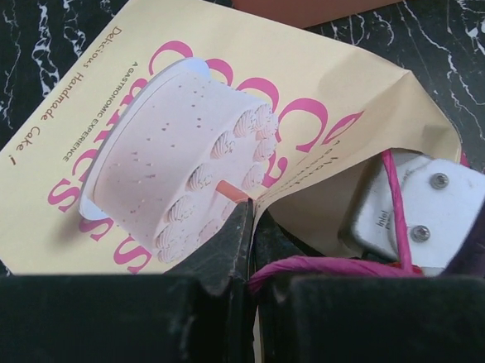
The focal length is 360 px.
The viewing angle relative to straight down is 21°.
